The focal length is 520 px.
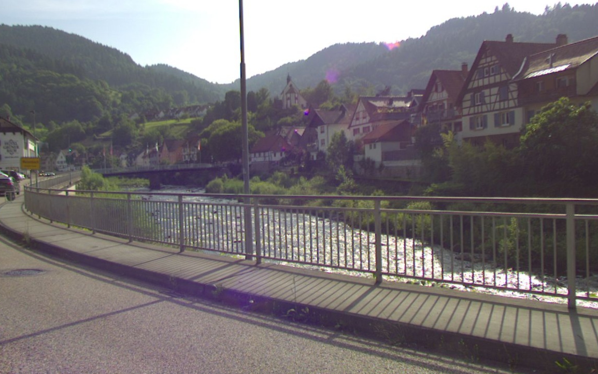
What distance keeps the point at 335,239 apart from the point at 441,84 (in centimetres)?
6458

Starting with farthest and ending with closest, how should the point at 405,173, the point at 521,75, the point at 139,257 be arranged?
the point at 405,173 > the point at 521,75 > the point at 139,257

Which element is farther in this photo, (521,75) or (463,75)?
(463,75)

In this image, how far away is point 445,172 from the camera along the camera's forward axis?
54.8 meters

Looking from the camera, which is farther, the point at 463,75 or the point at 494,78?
the point at 463,75

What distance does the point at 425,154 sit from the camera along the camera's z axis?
60003 mm

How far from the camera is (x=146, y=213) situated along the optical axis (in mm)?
11471

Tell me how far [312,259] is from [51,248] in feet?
24.2

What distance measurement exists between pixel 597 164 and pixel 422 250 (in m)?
38.4

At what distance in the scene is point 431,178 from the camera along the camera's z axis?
192 feet

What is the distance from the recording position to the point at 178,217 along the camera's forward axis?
34.4ft

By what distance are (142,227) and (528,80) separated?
1946 inches

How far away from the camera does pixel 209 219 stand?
32.8ft

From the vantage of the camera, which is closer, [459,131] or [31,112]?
[31,112]

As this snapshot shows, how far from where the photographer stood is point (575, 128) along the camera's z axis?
41.8 metres

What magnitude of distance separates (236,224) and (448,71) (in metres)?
66.5

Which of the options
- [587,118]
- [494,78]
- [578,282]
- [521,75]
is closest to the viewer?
[578,282]

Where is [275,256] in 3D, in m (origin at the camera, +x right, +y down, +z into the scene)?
(-0.40, 1.15, 8.82)

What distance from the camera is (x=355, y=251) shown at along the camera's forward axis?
7.76 meters

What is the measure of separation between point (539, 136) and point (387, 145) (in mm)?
34640

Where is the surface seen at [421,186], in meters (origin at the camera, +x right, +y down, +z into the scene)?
(13.18, -0.03, 57.78)

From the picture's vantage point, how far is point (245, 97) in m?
9.55

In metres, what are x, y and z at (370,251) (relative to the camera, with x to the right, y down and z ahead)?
(1.01, 0.90, 7.60)
